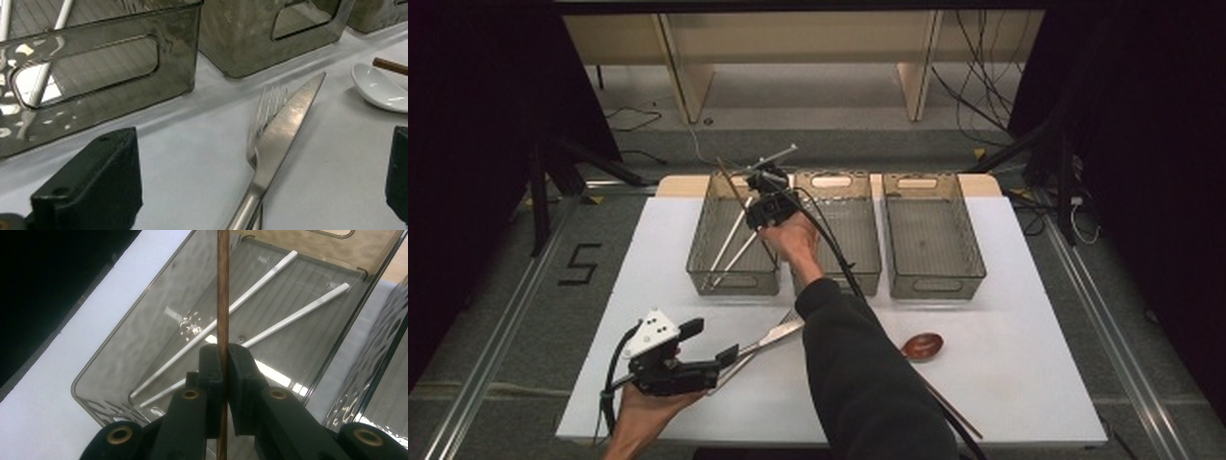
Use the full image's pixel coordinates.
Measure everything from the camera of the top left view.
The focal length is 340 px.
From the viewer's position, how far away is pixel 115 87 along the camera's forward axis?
0.733ft

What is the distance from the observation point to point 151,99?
249 mm

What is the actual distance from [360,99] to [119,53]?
0.213 metres

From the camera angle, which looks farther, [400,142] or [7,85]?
[7,85]

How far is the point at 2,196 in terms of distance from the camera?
0.196 meters

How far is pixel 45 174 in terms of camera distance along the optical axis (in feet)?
0.682

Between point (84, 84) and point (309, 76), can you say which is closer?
point (84, 84)

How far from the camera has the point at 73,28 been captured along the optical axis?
183 millimetres

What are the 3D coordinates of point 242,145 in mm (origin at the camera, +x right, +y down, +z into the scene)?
(27, 22, 235)

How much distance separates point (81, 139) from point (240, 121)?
111 millimetres

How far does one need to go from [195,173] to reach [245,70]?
108mm

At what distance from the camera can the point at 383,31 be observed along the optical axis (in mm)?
370

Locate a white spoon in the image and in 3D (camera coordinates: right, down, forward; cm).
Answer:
[405,101], at (16.8, -1.2, 26.4)

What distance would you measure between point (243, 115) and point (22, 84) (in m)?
0.163

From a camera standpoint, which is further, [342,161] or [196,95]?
[196,95]

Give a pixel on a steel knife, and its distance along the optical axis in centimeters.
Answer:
(277, 141), 21.7 centimeters

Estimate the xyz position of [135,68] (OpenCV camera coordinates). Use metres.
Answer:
(-0.055, -0.038, 0.283)

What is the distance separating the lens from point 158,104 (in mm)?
258

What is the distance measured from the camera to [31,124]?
0.207 meters
